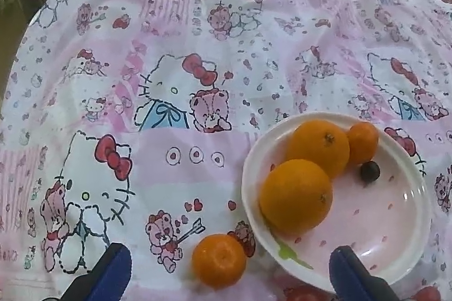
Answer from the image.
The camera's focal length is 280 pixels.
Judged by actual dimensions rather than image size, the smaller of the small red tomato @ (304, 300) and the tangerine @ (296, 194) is the small red tomato.
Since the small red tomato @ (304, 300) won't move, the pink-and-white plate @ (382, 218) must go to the left in the image to meet it.
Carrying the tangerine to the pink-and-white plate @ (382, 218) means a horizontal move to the right in the frame.
